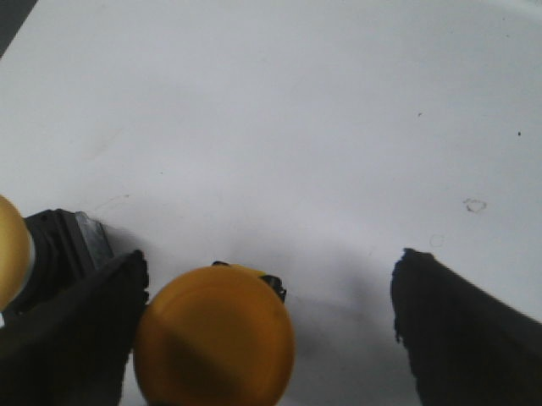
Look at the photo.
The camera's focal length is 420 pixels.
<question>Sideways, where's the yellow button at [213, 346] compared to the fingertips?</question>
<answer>Left by 0.013 m.</answer>
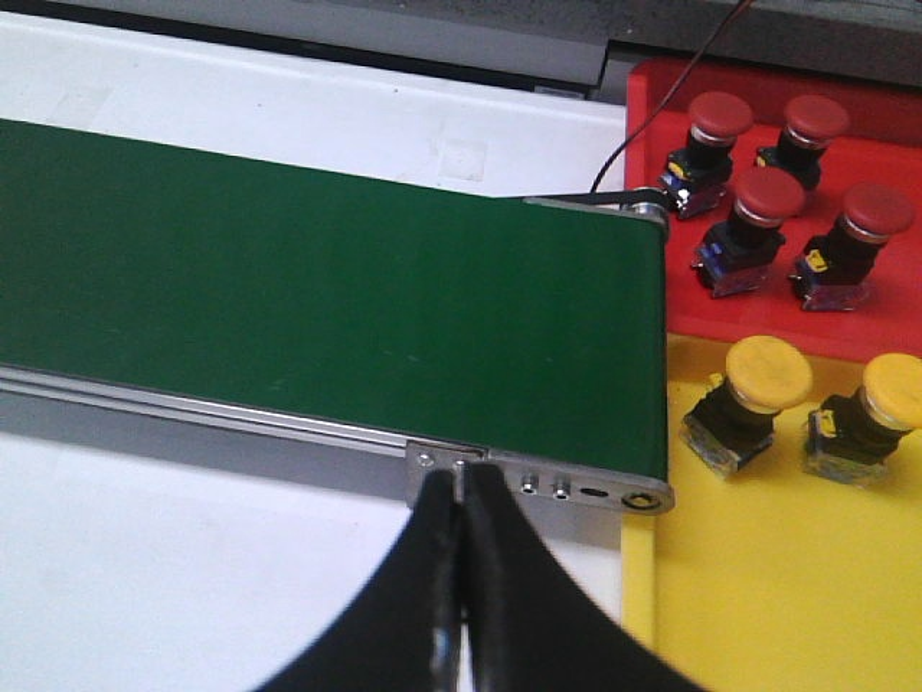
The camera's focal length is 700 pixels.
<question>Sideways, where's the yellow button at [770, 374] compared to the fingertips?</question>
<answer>Right by 0.137 m.</answer>
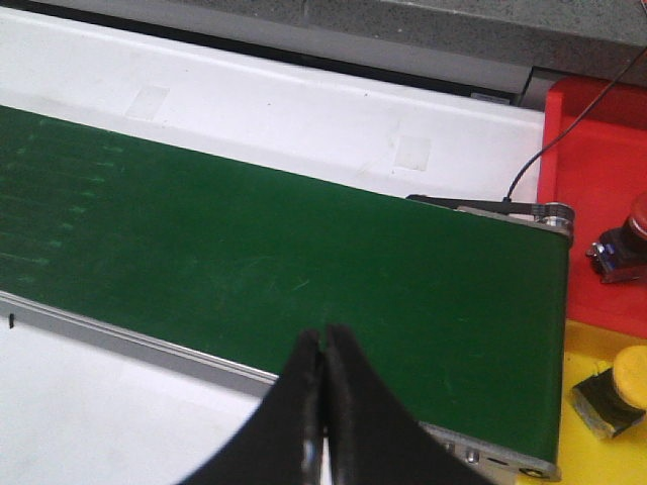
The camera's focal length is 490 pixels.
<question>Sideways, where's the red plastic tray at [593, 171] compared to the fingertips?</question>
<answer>Right by 0.243 m.</answer>
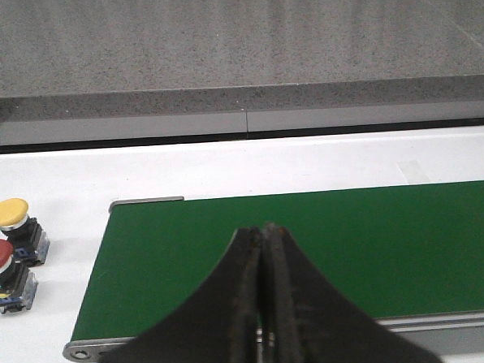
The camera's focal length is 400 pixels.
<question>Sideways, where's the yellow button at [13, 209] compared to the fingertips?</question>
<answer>Left by 0.252 m.</answer>
